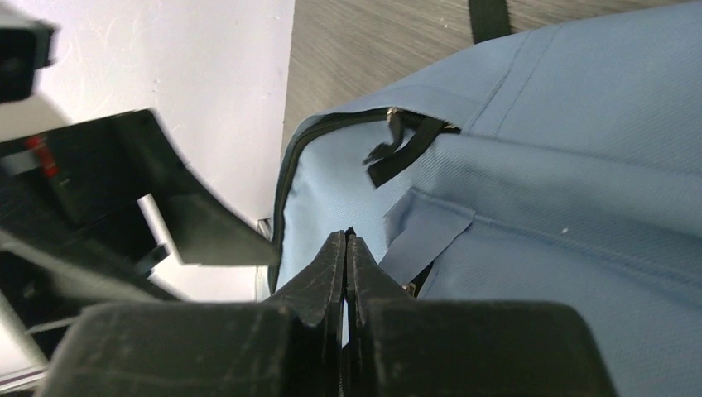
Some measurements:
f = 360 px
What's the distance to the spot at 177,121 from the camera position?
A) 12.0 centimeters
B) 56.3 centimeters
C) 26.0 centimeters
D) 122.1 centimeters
B)
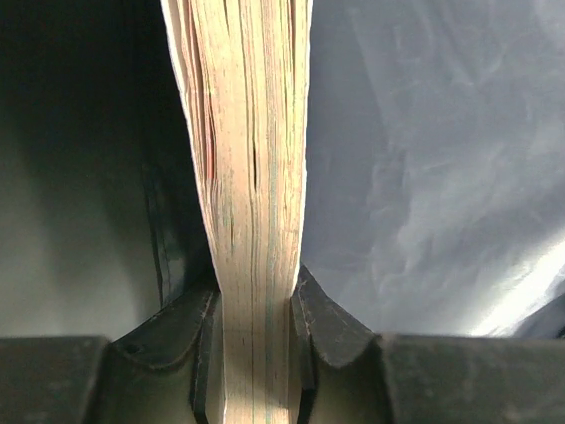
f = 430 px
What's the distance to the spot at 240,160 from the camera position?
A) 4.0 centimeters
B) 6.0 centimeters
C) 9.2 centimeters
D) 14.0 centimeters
C)
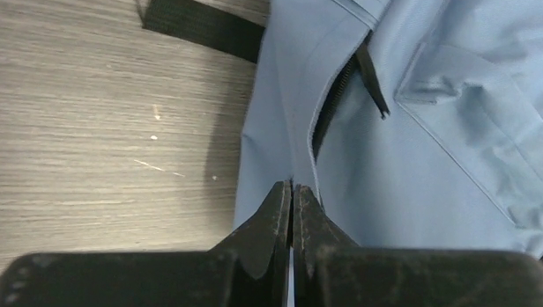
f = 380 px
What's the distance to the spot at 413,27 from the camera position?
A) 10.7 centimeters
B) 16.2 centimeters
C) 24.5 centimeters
C)
